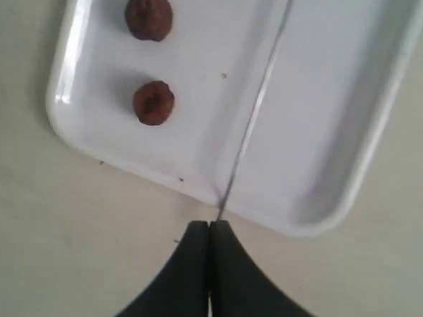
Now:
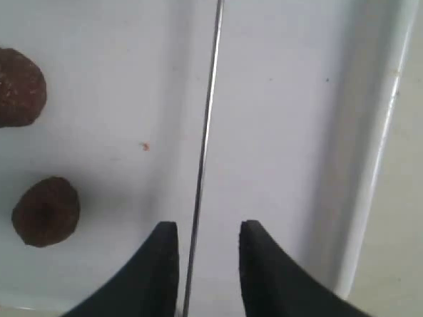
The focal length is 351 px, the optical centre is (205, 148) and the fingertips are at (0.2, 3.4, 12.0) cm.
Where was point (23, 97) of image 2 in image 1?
[161, 22]
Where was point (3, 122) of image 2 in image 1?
[145, 34]
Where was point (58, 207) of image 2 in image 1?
[163, 97]
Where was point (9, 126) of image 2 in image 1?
[148, 39]
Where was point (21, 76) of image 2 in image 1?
[164, 8]
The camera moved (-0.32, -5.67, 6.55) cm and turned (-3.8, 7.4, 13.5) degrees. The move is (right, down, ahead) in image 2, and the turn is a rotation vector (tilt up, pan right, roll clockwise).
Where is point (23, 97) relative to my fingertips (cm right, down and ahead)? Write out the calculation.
Same point in image 1: (161, 22)
Lens distortion: small
Corrected for the turn = (161, 22) rotated by (3.8, -7.4, -13.5) degrees = (79, 11)
Parallax in y = 11 - 97 = -86 px
Pixels from centre = 11 - 148 = -137 px
Depth = (focal length * move down - pixels from centre * move ahead) / parallax = (351 * (-5.67) - (-137) * 6.55) / (-86) = (-1990.17 - (-897.35)) / (-86) = -1092.82 / (-86) = 12.7 cm
Right of the camera = (x - centre x) * depth / focal length = (23 - 205) * 12.7 / 351 = -6.6 cm
Down from the camera = (y - centre y) * depth / focal length = (97 - 148) * 12.7 / 351 = -1.8 cm
Offset = (right, down, depth) - fingertips = (-6.6, -1.8, 12.7) - (0.2, 3.4, 12.0) = (-6.8, -5.2, 0.7) cm
Between the fingers? no
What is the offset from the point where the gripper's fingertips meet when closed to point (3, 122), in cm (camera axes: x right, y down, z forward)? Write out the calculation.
Same point in image 1: (145, 34)
Lens distortion: small
Corrected for the turn = (145, 34) rotated by (3.8, -7.4, -13.5) degrees = (66, 27)
Parallax in y = 27 - 122 = -95 px
Pixels from centre = 27 - 148 = -121 px
Depth = (focal length * move down - pixels from centre * move ahead) / parallax = (351 * (-5.67) - (-121) * 6.55) / (-95) = (-1990.17 - (-792.55)) / (-95) = -1197.62 / (-95) = 12.6 cm
Right of the camera = (x - centre x) * depth / focal length = (3 - 205) * 12.6 / 351 = -7.3 cm
Down from the camera = (y - centre y) * depth / focal length = (122 - 148) * 12.6 / 351 = -0.9 cm
Offset = (right, down, depth) - fingertips = (-7.3, -0.9, 12.6) - (0.2, 3.4, 12.0) = (-7.5, -4.3, 0.6) cm
Between the fingers? no
